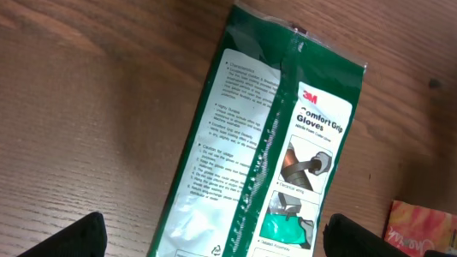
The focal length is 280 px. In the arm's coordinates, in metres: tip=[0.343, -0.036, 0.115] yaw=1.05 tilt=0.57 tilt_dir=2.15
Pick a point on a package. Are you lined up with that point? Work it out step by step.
Package: pixel (237, 231)
Spot straight below the gripper: (166, 181)
Offset right in the picture ≈ 0.055 m
Offset up in the picture ≈ -0.039 m
Picture right, in the arm's axes = (cos(yaw), sin(yaw)) = (cos(1.05), sin(1.05)) = (0.498, 0.867)
Picture up, in the arm's axes = (-sin(yaw), cos(yaw)) = (-0.867, 0.498)
Move = offset right × picture right + offset up × picture up = 0.055 × (0.498, 0.867) + (-0.039) × (-0.867, 0.498) = (0.061, 0.028) m
Goal = tip + move = (0.343, -0.036) + (0.061, 0.028) = (0.404, -0.008) m
Distance to move = √(0.061² + 0.028²) = 0.067 m
Lined up (within 0.02 m)? 0.067 ≥ 0.02, so no
